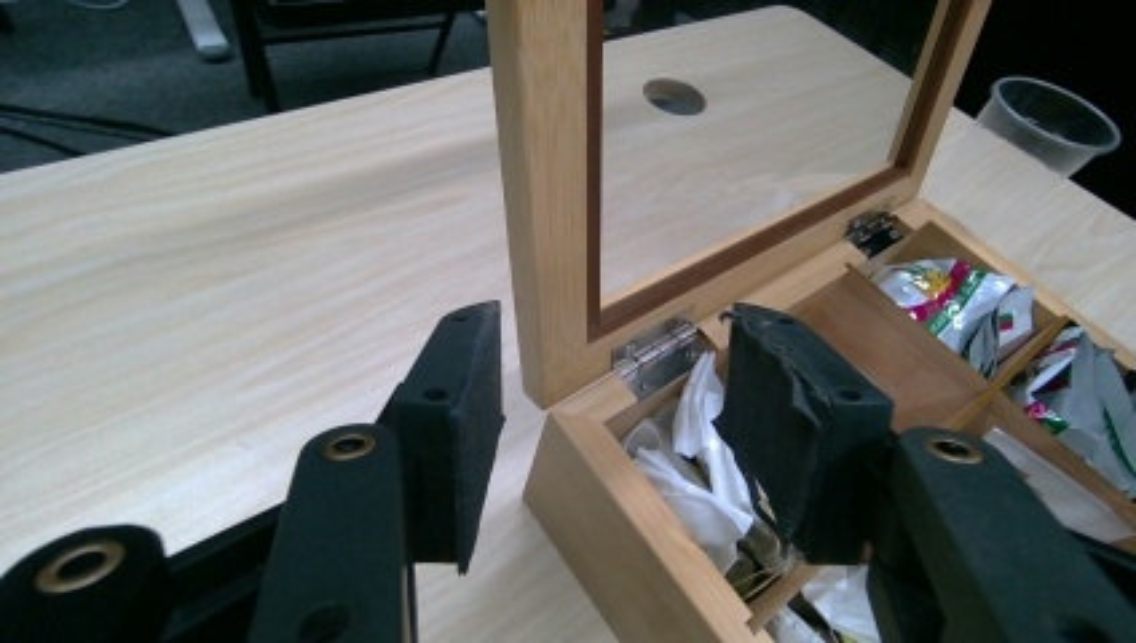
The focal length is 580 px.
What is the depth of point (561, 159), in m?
0.14
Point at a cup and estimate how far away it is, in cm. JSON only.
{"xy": [1075, 135], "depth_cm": 33.7}
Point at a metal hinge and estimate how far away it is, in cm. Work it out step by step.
Pixel: (657, 357)
Edges: (648, 331), (674, 378)
Size in pixels = √((674 − 648)² + (378 − 331)²) = 54 px
True size ≈ 1.8 cm
Distance = focal length × true size / size in pixels = 580 × 1.8 / 54 = 19.3 cm
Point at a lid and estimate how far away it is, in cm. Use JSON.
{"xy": [708, 137], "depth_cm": 18.4}
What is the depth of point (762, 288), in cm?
22.8
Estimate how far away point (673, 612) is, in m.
0.16
